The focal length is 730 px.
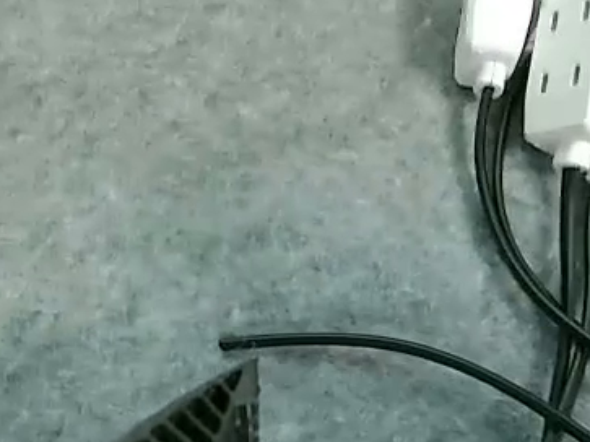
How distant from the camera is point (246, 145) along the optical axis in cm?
25.4

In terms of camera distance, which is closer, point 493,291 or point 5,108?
point 493,291

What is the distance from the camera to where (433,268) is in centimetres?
22.8

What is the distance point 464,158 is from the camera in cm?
24.6

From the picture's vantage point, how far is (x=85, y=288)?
0.764 feet

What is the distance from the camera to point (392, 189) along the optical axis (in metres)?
0.242

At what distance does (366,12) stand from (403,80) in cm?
3.4

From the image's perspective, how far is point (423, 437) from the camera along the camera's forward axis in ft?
0.668

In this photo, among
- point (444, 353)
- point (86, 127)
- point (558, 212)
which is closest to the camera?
point (444, 353)

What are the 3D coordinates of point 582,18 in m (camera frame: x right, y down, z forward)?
(0.087, -0.061, 0.229)

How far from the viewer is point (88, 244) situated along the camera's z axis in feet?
0.789

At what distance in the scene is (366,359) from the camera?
215mm

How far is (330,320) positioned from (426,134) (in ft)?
0.244

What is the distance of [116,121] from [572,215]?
0.513ft

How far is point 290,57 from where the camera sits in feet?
0.889

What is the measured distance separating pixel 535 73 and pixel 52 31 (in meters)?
0.176

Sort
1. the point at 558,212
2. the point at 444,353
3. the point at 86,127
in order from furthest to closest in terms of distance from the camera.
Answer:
the point at 86,127 > the point at 558,212 > the point at 444,353

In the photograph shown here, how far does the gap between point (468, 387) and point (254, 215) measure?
87 mm

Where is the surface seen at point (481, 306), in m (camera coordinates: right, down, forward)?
(0.057, 0.026, 0.221)

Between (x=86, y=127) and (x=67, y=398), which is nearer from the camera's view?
(x=67, y=398)

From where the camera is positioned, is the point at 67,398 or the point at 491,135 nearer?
the point at 67,398

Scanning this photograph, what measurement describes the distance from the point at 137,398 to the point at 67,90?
120 millimetres

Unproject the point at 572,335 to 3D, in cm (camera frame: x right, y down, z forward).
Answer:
(8.0, 3.3, 20.9)
